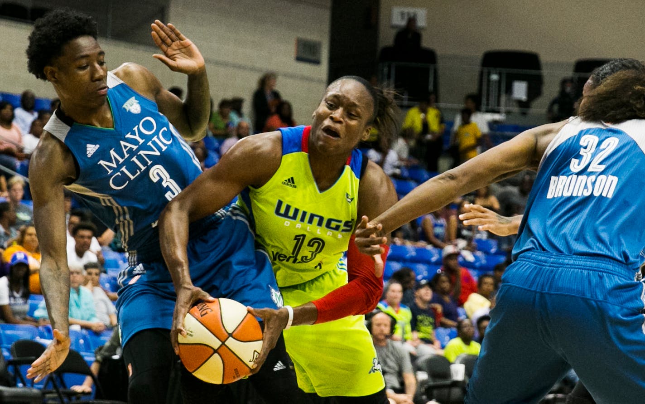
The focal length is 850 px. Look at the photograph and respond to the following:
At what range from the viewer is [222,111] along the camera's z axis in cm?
1461

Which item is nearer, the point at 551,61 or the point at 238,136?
the point at 238,136

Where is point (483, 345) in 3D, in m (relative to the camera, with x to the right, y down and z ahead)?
(0.64, 0.57, 3.42)

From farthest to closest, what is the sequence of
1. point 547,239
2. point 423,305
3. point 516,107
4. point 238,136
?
point 516,107 > point 238,136 > point 423,305 > point 547,239

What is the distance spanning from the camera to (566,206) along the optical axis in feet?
10.6

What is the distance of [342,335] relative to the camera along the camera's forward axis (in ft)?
14.8

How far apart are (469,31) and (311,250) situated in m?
16.2

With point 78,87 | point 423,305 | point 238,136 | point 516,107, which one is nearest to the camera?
point 78,87

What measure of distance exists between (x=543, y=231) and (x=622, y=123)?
0.53m

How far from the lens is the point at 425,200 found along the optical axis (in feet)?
11.1

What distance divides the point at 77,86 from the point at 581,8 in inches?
682

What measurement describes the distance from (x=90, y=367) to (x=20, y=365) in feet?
2.38

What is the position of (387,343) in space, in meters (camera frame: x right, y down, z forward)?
(0.63, 1.35, 8.17)

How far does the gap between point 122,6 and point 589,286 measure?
1235 centimetres

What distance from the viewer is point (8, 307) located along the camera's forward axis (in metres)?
7.88

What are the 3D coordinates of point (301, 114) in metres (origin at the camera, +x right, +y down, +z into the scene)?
(-0.42, -1.80, 17.48)

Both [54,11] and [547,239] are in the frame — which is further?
[54,11]

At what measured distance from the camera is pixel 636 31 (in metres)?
19.0

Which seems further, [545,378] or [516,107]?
[516,107]

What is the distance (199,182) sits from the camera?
12.6ft

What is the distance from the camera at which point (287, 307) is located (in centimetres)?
384

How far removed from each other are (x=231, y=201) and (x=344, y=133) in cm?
61

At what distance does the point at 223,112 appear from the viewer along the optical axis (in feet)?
47.9
